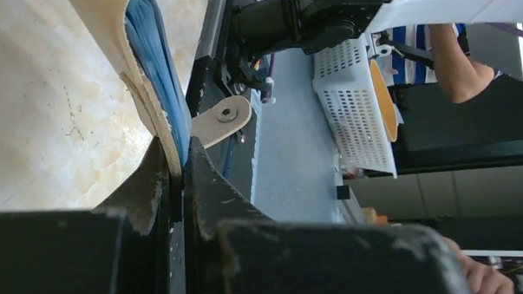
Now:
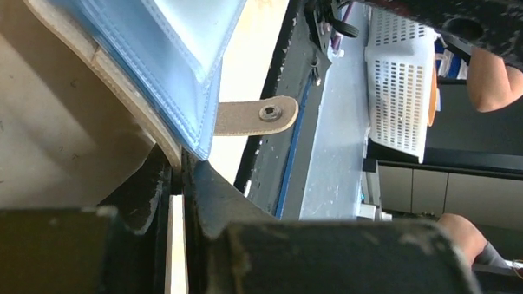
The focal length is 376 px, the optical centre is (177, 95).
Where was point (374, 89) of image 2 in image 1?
[331, 117]
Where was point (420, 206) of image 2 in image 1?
[436, 210]
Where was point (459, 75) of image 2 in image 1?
[426, 80]
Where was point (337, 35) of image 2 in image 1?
[265, 85]
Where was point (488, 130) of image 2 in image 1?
[477, 122]
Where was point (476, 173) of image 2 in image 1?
[478, 166]
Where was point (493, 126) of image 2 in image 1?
[480, 117]
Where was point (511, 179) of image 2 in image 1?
[513, 165]
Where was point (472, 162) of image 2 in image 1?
[471, 156]
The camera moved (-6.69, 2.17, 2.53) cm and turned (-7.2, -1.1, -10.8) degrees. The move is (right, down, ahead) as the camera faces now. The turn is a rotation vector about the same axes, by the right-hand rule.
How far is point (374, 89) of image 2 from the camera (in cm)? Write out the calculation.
Same point in image 1: (331, 117)
Lens distortion: small
Corrected for the turn = (331, 117) rotated by (7.2, 1.1, 10.8) degrees = (336, 99)
Disparity in x = 336 - 374 = -38 px
Pixels from centre = 336 - 177 = 159 px
Depth = (focal length · move right - pixels from centre · move ahead) / disparity = (376 · (-6.69) - 159 · 2.53) / (-38) = (-2515.44 - 402.27) / (-38) = -2917.71 / (-38) = 76.8 cm
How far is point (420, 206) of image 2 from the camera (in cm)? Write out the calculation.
Same point in image 1: (436, 210)
Lens distortion: small
Corrected for the turn = (436, 210) rotated by (7.2, 1.1, 10.8) degrees = (415, 207)
Disparity in x = 415 - 420 = -5 px, too small to triangulate
Depth ≈ 425.2 cm
